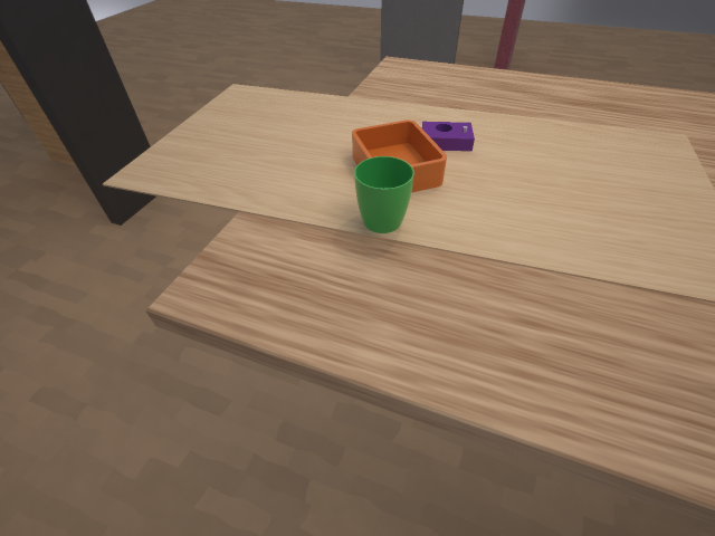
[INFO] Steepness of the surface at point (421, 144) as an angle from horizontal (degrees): 89
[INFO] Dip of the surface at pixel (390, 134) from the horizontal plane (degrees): 90
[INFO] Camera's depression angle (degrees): 46
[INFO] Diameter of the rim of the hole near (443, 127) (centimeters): 2
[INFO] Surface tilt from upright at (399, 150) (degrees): 89
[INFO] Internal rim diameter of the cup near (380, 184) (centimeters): 5
